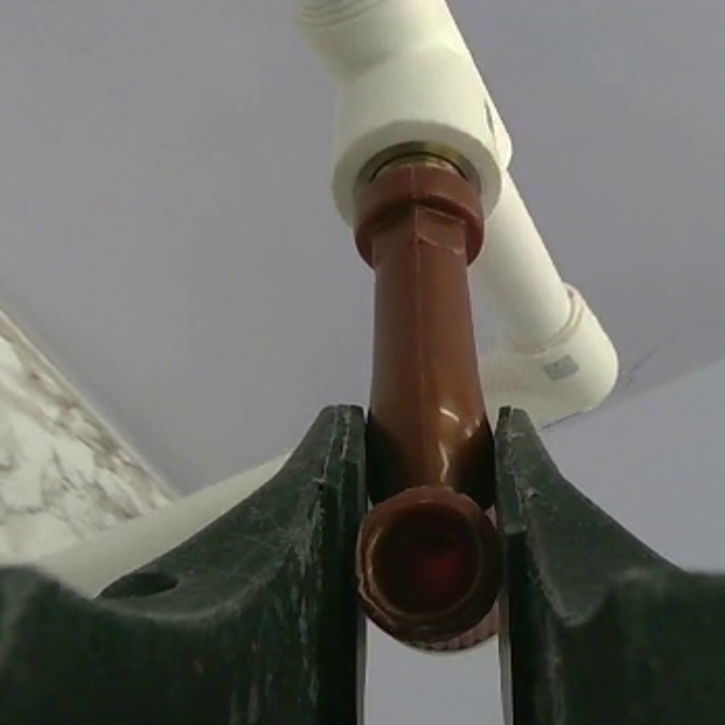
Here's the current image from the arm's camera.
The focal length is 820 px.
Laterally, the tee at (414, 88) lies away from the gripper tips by 0.2 inches left.
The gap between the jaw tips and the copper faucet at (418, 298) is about 0.9 inches.
